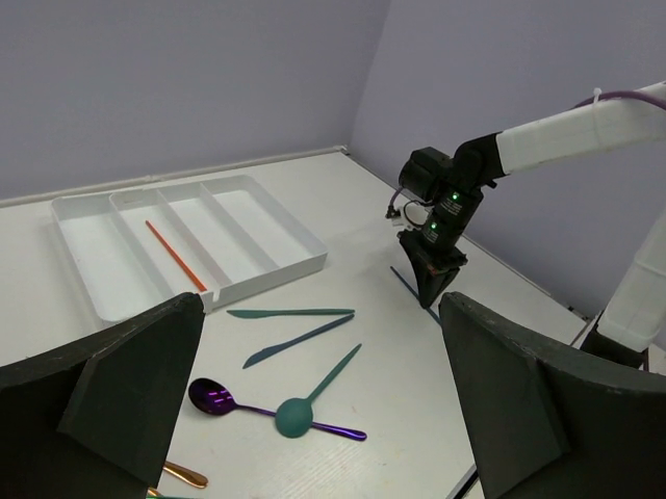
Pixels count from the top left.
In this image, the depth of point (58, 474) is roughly 2.9 inches.
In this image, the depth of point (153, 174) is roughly 31.1 inches.
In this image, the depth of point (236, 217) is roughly 28.9 inches.
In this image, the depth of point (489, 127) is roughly 33.2 inches.
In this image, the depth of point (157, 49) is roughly 26.1 inches.
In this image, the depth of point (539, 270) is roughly 33.4 inches.
